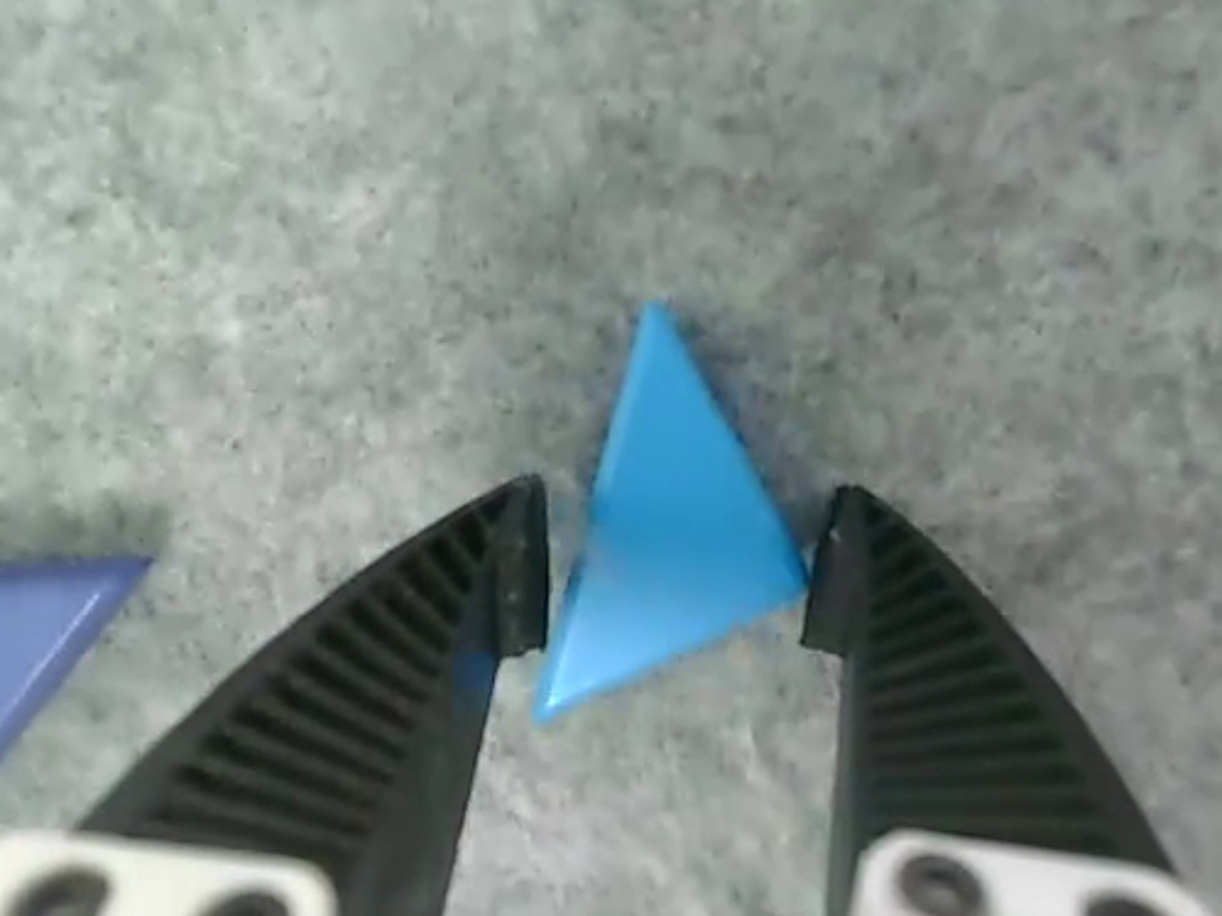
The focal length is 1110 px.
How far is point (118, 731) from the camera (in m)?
0.136
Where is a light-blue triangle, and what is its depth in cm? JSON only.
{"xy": [674, 518], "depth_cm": 11.6}
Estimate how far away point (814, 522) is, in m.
0.122
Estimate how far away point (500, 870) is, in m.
0.133
